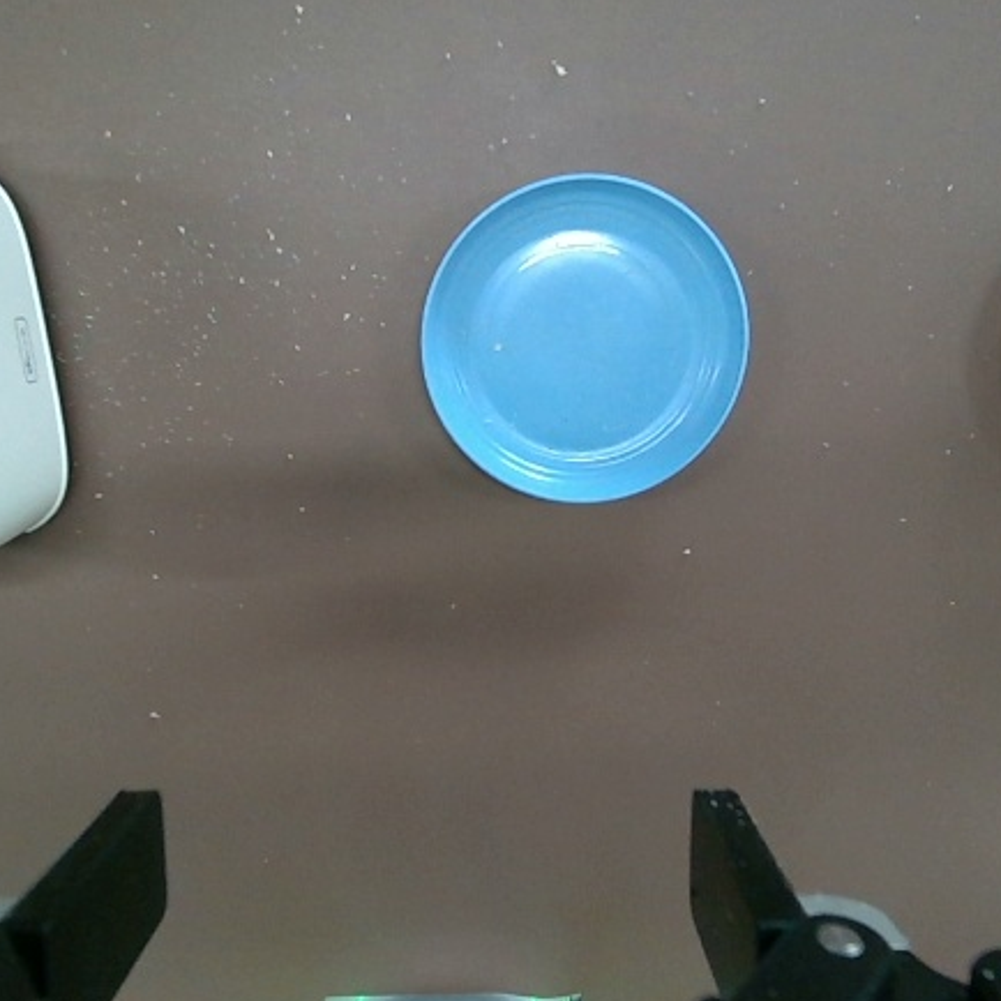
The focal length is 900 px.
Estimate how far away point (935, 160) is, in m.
0.55
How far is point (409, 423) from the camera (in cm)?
57.5
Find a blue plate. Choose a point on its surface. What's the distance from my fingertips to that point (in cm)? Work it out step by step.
Where the fingertips would meet: pixel (431, 809), depth ≈ 16.4 cm
Blue plate: pixel (584, 317), depth ≈ 55.5 cm
Ahead = object depth - fingertip depth = 55.5 - 16.4 = 39.1 cm
Right of the fingertips ≈ 7.0 cm
Down from the fingertips ≈ -15.8 cm
Total distance = sqrt(ahead^2 + right^2 + down^2) = sqrt(39.1^2 + 7.0^2 + (-15.8)^2) = 42.7 cm
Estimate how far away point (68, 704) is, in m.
0.61
